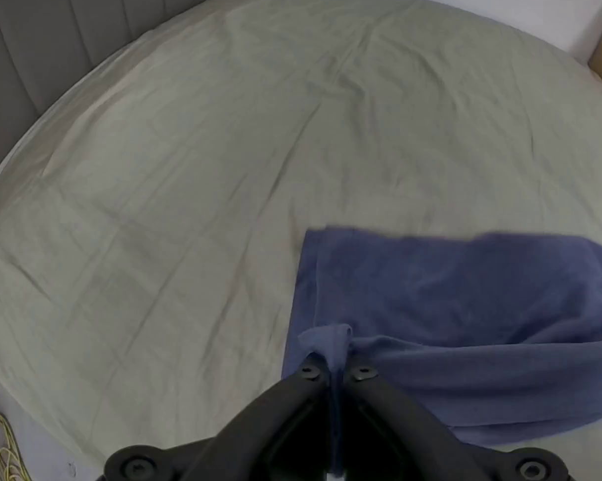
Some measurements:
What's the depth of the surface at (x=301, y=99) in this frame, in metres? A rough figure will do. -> 0.29
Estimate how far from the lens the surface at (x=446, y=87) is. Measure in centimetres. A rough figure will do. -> 31
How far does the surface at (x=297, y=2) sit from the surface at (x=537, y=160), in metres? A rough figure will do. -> 0.66
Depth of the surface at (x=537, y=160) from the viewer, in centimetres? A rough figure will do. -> 24
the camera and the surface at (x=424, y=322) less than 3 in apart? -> no
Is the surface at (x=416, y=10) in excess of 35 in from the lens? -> no
